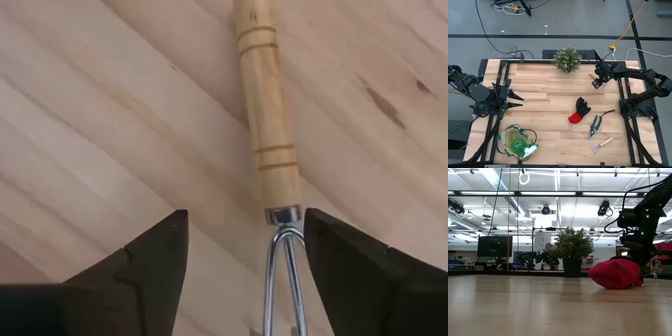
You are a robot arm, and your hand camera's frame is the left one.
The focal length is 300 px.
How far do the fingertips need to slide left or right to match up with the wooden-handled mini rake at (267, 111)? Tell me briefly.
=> Roughly 0.009 m right.
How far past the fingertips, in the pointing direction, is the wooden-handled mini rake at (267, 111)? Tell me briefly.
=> About 0.028 m along the axis.
